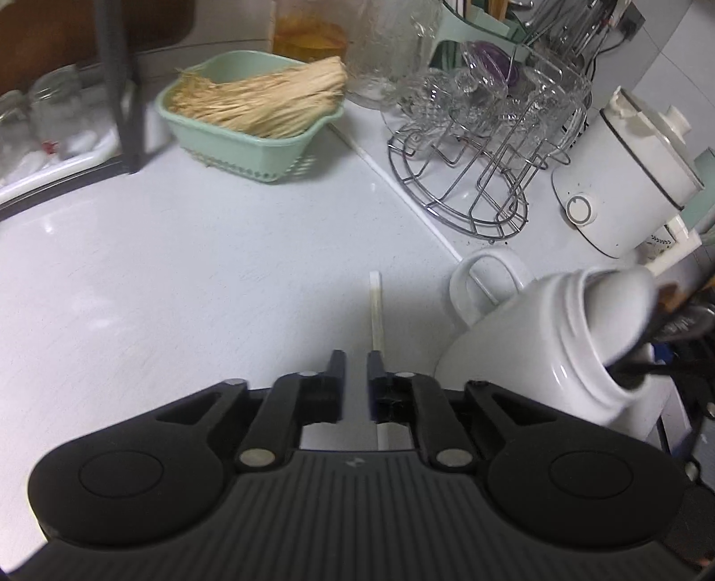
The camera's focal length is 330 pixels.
Not the pixel distance, the real one: how far is point (471, 77) from point (330, 223)?
6.8 inches
Is the gap between the camera and point (471, 77) smaller than 20 inches? True or false?
True
Checking: how far is point (330, 223) from my camera right now?
10.1 inches
what depth is point (371, 500) at
2.0 inches
Measure the straight-line distance from point (173, 297) to point (201, 172).
4.6 inches
